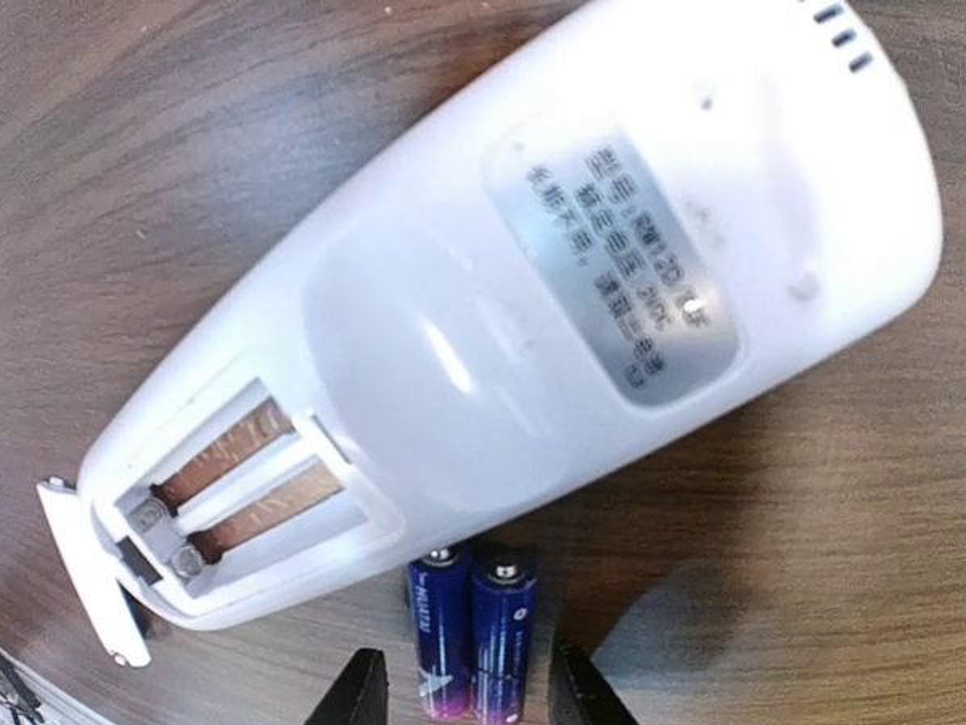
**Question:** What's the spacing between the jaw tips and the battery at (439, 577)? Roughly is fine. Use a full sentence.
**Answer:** Measured at the fingertips, my distance to the battery at (439, 577) is 3 centimeters.

